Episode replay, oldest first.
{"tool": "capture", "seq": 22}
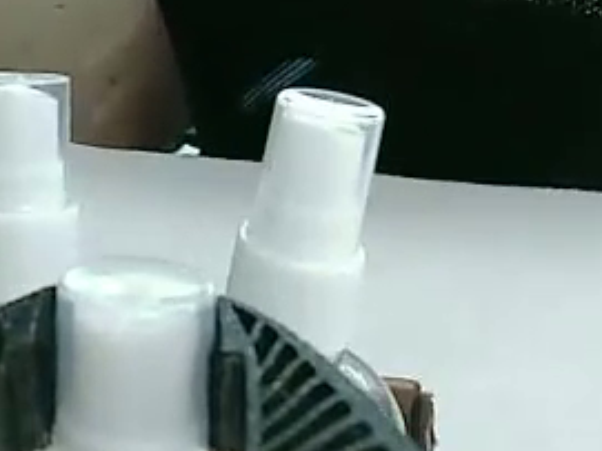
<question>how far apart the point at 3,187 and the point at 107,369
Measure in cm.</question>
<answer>Best guess: 6.5 cm.</answer>
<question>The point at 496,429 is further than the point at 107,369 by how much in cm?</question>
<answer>The point at 496,429 is farther by 23.4 cm.</answer>
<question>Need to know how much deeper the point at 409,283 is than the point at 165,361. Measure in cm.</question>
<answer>Close to 32.2 cm.</answer>
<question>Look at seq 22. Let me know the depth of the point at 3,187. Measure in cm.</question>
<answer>I'd say 18.1 cm.</answer>
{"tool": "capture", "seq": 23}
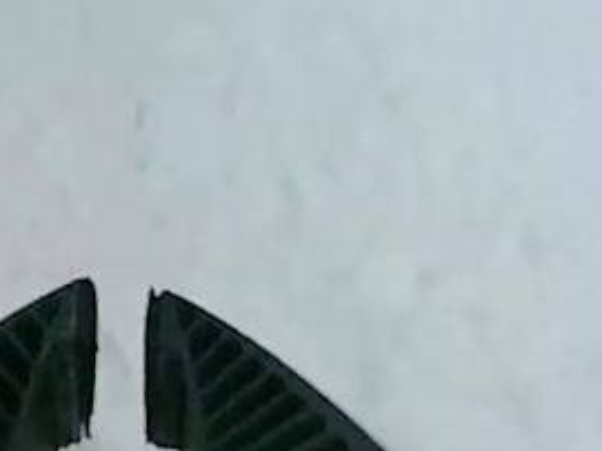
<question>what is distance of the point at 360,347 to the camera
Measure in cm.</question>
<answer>Estimated at 26.1 cm.</answer>
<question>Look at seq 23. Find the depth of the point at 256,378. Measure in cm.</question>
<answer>Estimated at 11.9 cm.</answer>
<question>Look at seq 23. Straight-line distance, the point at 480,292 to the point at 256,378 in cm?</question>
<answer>About 16.2 cm apart.</answer>
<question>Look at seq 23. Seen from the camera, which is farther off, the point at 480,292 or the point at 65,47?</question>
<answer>The point at 65,47, it's more distant.</answer>
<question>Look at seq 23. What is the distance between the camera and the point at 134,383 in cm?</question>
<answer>About 25.3 cm from the camera.</answer>
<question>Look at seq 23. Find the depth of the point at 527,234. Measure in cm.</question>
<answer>About 28.5 cm.</answer>
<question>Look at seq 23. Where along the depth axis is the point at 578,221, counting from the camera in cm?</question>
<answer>Approximately 28.9 cm.</answer>
